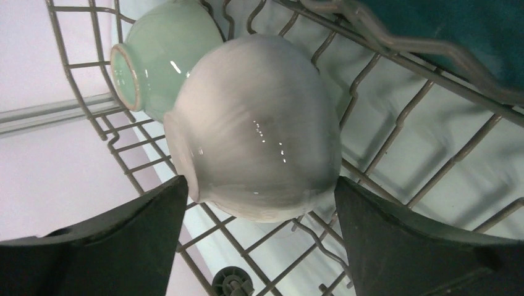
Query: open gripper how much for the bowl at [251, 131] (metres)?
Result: 0.087
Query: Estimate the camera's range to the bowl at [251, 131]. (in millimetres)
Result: 116
